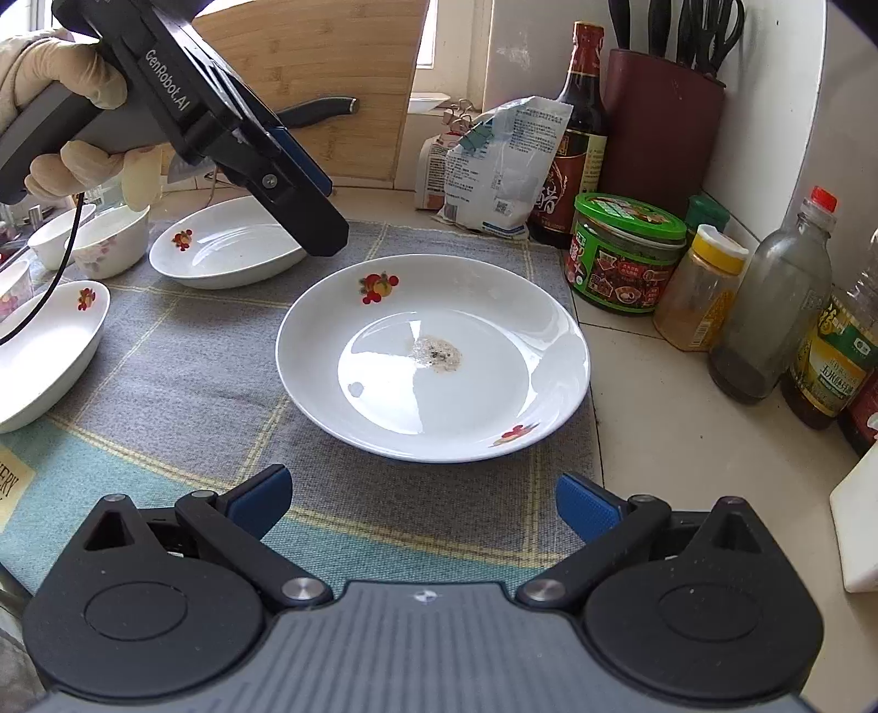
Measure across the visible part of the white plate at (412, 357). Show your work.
Physical span ≈ 17.2 cm
Opposite edges: (276, 353), (589, 364)
Apparent span = √((589 − 276)² + (364 − 353)²) = 313 px
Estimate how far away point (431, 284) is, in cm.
29.6
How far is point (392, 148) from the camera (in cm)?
37.1
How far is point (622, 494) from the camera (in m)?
0.196
